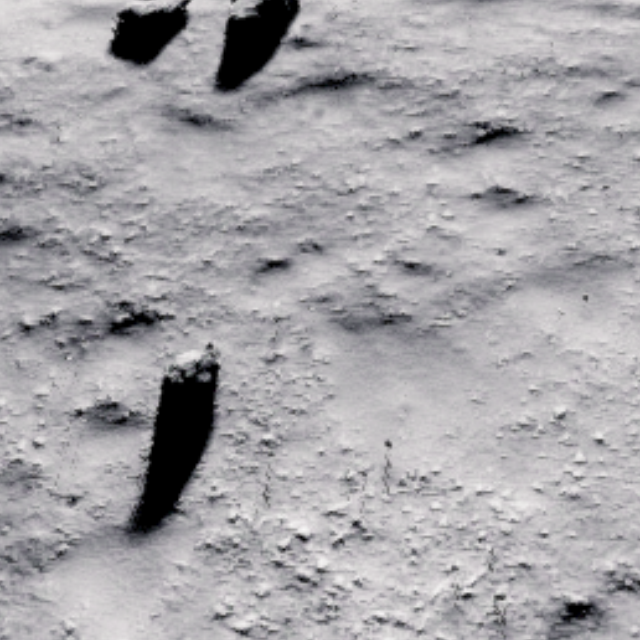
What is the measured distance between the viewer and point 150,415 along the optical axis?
6681 mm

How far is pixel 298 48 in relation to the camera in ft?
33.6

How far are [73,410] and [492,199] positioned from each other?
4343 millimetres

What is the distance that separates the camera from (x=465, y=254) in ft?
23.7

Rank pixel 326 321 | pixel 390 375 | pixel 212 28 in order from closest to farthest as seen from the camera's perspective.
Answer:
pixel 390 375, pixel 326 321, pixel 212 28

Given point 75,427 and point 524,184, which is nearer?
point 75,427

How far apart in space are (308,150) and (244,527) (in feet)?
14.6

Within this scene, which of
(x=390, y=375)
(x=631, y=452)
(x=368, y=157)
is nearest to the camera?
(x=631, y=452)

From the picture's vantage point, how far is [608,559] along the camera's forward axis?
5.10 metres

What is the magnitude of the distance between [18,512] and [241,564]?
1950 millimetres

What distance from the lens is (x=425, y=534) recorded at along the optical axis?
547 centimetres

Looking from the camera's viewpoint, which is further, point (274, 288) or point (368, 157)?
point (368, 157)

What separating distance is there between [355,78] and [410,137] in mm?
1474

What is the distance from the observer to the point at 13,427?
688 centimetres

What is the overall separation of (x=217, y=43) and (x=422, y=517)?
7470 mm

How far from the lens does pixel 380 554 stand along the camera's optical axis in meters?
5.43

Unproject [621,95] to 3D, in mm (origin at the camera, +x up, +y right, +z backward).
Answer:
(2464, 3319, -8577)

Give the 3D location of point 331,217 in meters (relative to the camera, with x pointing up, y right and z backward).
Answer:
(1.03, 0.13, -7.89)

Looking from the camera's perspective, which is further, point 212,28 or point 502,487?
point 212,28

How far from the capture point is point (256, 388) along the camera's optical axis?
6651 millimetres

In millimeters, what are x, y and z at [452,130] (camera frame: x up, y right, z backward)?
(2061, 1455, -8561)

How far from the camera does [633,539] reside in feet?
16.9

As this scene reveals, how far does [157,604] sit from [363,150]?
5.10 metres
